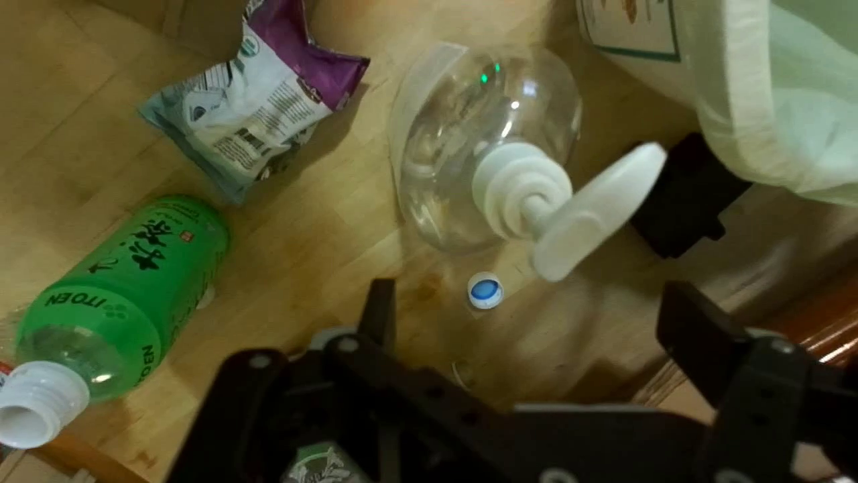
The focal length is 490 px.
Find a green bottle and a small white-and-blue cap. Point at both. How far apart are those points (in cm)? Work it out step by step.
Green bottle: at (127, 288), depth ≈ 25.1 cm
Small white-and-blue cap: at (486, 291), depth ≈ 43.7 cm
Offset in the image plane ≈ 20.4 cm
Depth offset = 43.7 - 25.1 = 18.6 cm
Distance = √(offset in the image plane² + depth offset²) = √(20.4² + 18.6²) = 27.6 cm
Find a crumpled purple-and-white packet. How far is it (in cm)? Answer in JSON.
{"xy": [261, 100], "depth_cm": 29.2}
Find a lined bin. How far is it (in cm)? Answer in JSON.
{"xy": [747, 87], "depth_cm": 17.9}
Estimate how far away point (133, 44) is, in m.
0.329
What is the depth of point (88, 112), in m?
0.342
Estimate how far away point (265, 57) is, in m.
0.285
